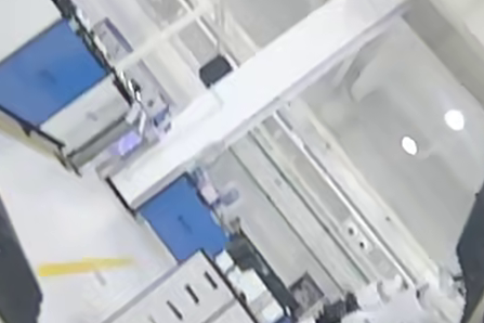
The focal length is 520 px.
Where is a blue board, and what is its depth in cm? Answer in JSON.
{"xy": [50, 72], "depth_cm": 456.3}
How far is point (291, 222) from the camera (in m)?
7.609
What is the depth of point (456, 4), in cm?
505.6
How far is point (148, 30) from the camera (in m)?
6.738
